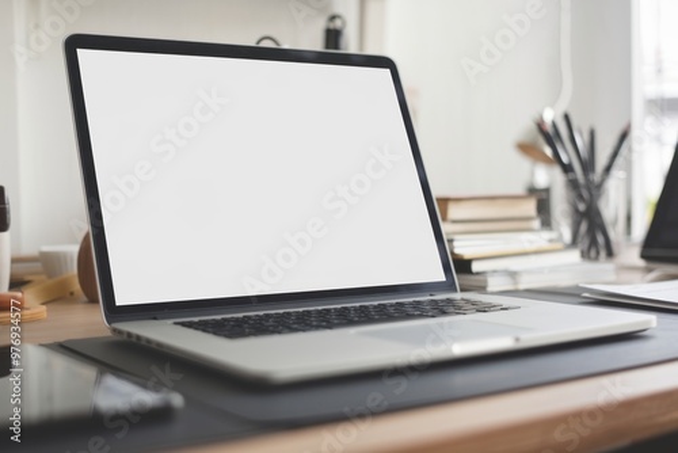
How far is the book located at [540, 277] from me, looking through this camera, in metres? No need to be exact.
From the lens, the book located at [540, 277] is about 1.40 m away.
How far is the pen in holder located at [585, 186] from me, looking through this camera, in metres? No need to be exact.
From the lens, the pen in holder located at [585, 186] is about 1.72 m away.
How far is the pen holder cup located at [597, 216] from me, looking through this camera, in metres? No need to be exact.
From the lens, the pen holder cup located at [597, 216] is about 1.73 m away.
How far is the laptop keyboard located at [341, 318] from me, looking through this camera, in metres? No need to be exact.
From the lens, the laptop keyboard located at [341, 318] is about 1.04 m away.
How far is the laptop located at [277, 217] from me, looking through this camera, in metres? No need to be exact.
From the lens, the laptop located at [277, 217] is about 1.13 m away.
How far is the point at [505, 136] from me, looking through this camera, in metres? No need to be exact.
From the lens, the point at [505, 136] is about 2.14 m away.
